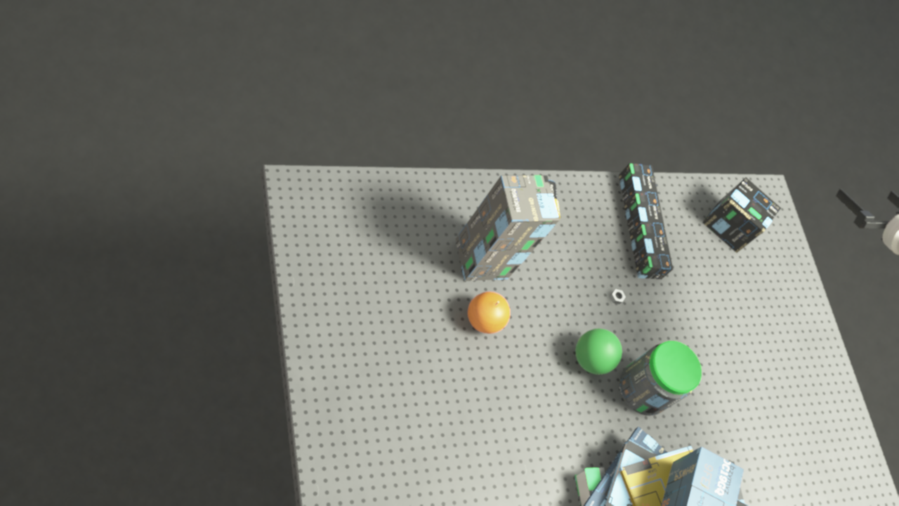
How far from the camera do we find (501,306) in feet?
4.600

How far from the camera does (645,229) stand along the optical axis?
157.0 cm

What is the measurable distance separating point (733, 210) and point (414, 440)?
0.663 metres

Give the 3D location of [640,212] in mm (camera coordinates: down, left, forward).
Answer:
(-64, -306, 1583)

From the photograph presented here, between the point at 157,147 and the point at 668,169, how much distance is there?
57.46 inches

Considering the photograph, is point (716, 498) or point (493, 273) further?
point (493, 273)

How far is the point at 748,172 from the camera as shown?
119.99 inches

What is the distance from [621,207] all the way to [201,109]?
1.309 m

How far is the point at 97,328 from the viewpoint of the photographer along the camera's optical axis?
2.182 metres

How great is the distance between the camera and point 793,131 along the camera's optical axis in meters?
3.196

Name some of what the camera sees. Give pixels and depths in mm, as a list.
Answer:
- nut (615,299): 1527 mm

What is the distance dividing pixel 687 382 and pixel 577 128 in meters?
1.612

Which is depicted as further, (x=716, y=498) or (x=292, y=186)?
(x=292, y=186)

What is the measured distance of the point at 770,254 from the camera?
1687mm

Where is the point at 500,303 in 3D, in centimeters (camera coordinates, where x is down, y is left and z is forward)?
(7.1, -7.2, 140.3)

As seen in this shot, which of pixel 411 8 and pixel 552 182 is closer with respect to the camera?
pixel 552 182

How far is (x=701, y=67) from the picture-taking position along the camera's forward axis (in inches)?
125.68

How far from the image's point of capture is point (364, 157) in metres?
2.615
